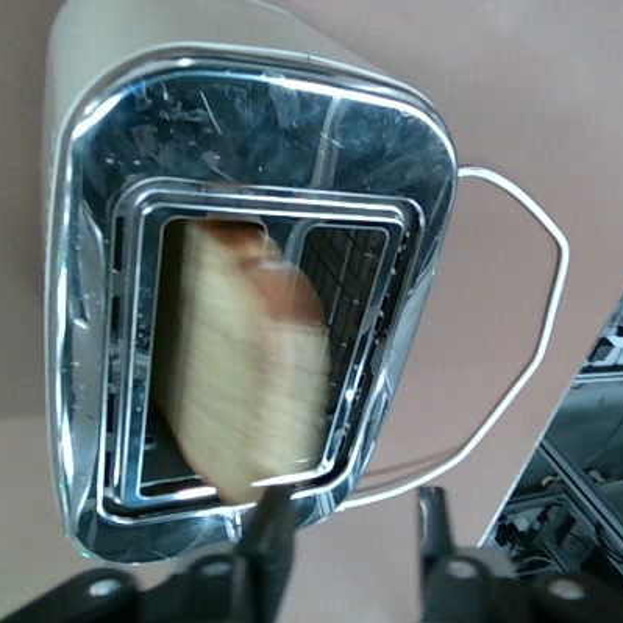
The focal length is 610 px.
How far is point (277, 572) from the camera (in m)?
0.140
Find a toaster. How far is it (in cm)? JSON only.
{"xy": [208, 97], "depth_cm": 19.1}
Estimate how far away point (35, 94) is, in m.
0.322
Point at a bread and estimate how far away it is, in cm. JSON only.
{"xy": [247, 378], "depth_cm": 21.5}
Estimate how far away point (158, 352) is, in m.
0.247
